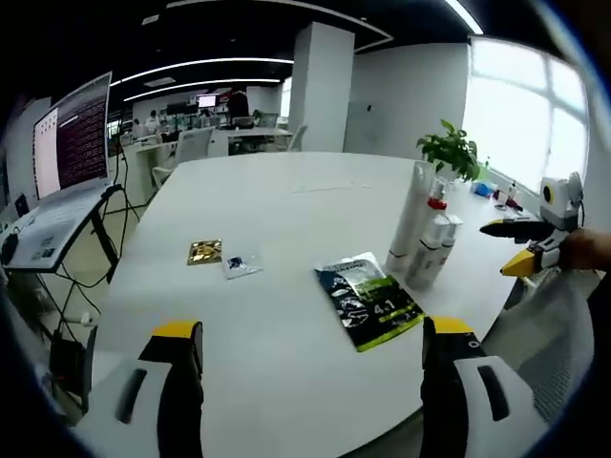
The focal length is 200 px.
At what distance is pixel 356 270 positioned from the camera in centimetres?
31.3

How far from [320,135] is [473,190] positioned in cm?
251.0

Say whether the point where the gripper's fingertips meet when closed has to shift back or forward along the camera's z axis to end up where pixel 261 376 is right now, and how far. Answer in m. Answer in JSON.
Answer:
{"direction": "forward", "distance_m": 0.043}

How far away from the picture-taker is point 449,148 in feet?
2.61

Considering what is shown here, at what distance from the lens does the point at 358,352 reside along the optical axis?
0.655ft

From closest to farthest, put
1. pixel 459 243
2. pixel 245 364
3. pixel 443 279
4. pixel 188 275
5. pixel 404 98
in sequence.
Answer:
pixel 245 364 < pixel 188 275 < pixel 443 279 < pixel 459 243 < pixel 404 98

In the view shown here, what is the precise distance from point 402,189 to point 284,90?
582.0 cm

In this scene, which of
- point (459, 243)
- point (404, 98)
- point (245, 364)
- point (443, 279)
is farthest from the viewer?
point (404, 98)

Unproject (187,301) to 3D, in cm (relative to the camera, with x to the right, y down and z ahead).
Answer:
(-17.3, 10.3, 23.4)

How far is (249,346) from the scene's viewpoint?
197 mm

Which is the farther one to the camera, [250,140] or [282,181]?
[250,140]

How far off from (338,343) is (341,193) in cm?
48.0

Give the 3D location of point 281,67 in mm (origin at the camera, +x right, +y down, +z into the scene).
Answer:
(-815, -4583, 4340)

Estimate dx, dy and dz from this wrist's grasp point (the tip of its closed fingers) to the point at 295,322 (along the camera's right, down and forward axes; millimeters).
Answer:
(-15, 67, 109)

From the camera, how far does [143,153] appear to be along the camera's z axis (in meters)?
1.67

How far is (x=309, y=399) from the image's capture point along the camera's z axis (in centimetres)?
15.0

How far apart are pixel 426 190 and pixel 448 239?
0.268 feet

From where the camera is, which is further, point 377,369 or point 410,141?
point 410,141

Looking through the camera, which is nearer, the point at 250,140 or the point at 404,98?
the point at 404,98

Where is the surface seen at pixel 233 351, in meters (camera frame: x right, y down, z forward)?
(-0.087, 0.140, 0.188)

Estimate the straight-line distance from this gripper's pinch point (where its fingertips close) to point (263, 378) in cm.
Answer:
12.4

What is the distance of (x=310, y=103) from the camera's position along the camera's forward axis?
8.586 feet

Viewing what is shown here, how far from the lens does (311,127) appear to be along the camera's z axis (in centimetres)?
283.3

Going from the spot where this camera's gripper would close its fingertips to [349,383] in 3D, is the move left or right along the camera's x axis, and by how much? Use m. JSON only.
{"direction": "right", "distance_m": 0.045}

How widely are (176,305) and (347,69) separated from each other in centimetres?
354.4

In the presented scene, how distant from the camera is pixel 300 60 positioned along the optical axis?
2441 millimetres

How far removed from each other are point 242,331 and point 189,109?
210.85 inches
